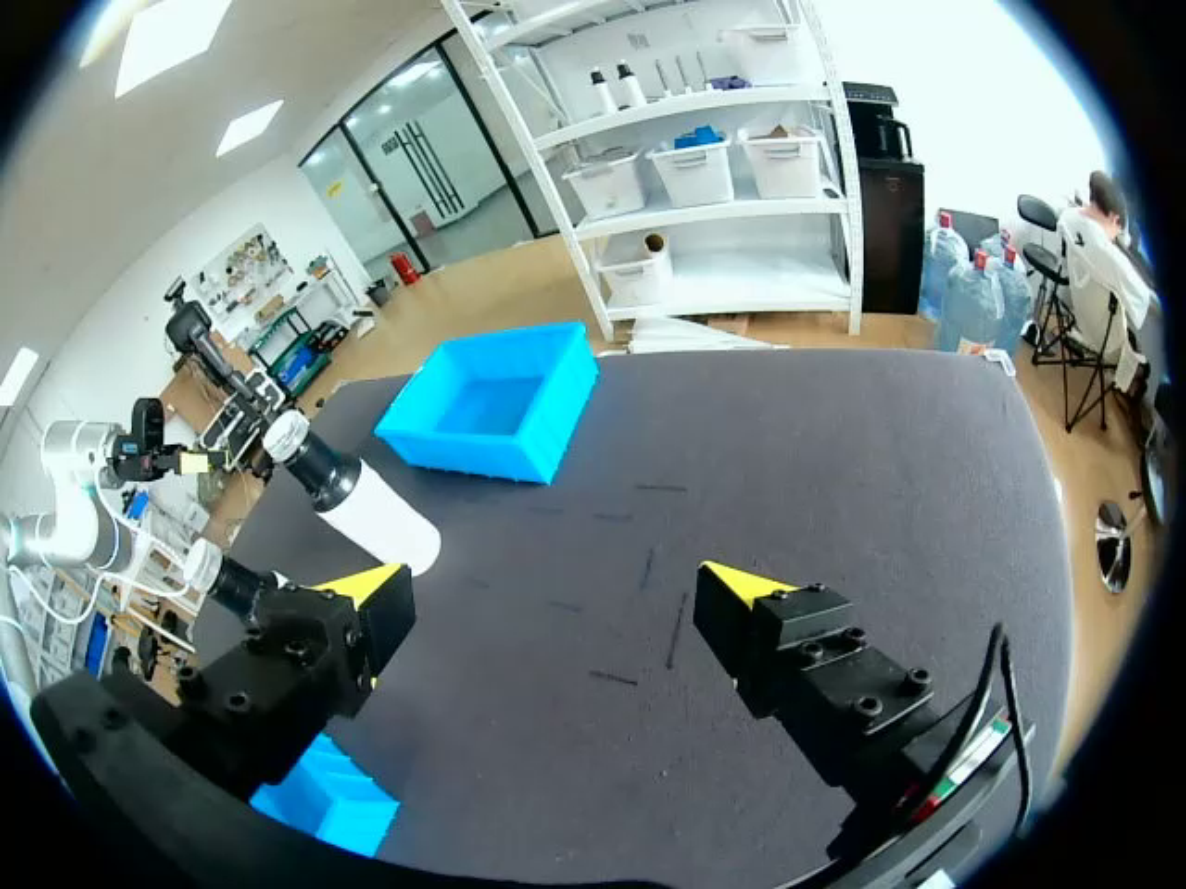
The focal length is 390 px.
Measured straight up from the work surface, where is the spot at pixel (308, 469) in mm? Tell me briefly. The spot at pixel (308, 469) is 162 mm above the work surface.
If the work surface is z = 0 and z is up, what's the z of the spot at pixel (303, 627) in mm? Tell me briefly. Measured up from the work surface, the spot at pixel (303, 627) is at 236 mm.
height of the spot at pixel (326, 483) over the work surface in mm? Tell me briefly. The spot at pixel (326, 483) is 142 mm above the work surface.
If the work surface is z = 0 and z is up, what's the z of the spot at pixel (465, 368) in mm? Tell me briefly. Measured up from the work surface, the spot at pixel (465, 368) is at 31 mm.
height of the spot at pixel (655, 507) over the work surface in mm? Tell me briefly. The spot at pixel (655, 507) is 0 mm above the work surface.
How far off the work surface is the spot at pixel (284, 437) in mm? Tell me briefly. Measured up from the work surface, the spot at pixel (284, 437) is at 194 mm.
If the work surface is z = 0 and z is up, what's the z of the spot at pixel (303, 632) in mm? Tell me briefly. Relative to the work surface, the height of the spot at pixel (303, 632) is 235 mm.
